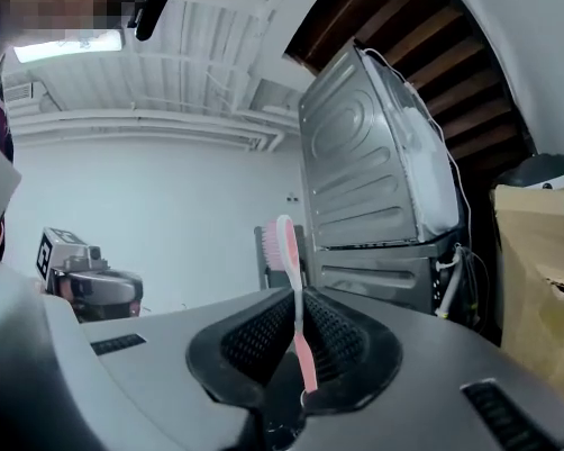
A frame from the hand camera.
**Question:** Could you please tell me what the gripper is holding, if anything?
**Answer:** A pink and white toothbrush.

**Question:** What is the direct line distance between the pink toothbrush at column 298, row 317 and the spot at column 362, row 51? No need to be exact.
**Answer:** roughly 90 cm

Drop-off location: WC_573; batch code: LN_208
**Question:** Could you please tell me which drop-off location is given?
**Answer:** The drop-off location is WC_573.

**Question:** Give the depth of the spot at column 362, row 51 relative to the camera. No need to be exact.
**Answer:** roughly 44 cm

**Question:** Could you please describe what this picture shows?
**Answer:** A gripper holds a pink and white toothbrush in a white-walled room, with large grey metal appliance-like units stacked behind it and a cardboard box on the right.

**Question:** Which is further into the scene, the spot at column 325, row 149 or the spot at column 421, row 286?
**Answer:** the spot at column 325, row 149

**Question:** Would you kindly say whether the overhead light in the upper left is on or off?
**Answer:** It is on.

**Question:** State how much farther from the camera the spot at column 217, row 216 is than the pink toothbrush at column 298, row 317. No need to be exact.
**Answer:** roughly 190 cm

